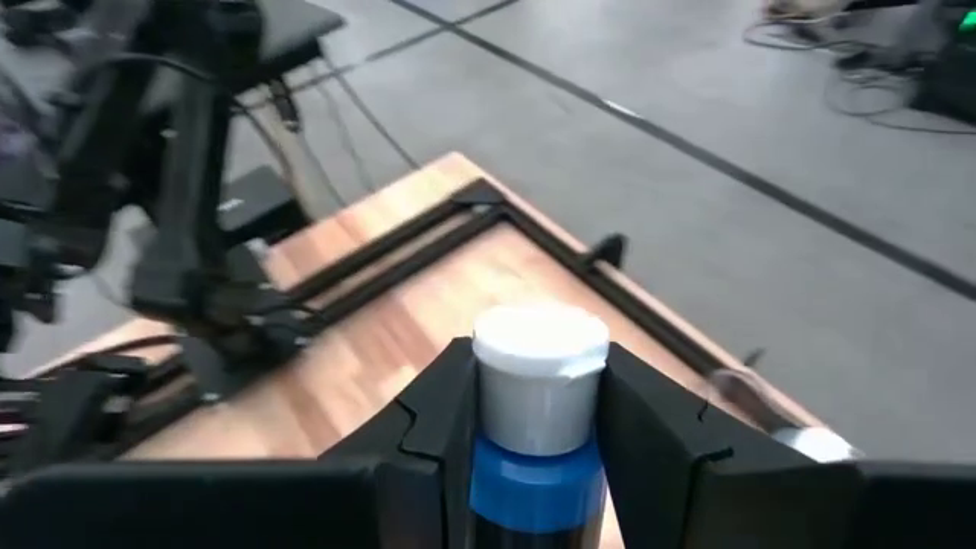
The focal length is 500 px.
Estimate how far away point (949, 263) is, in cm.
166.1
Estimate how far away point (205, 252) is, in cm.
45.6
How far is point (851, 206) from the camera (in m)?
1.858
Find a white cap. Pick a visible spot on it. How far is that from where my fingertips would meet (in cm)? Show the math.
Where the fingertips would meet: at (534, 363), depth ≈ 10.9 cm
White cap: at (540, 345), depth ≈ 9.0 cm
Ahead = object depth - fingertip depth = 9.0 - 10.9 = -1.9 cm
Right of the fingertips ≈ -0.1 cm
Down from the fingertips ≈ -0.6 cm
Straight-line distance = √(ahead² + right² + down²) = √((-1.9)² + (-0.1)² + (-0.6)²) = 2.0 cm
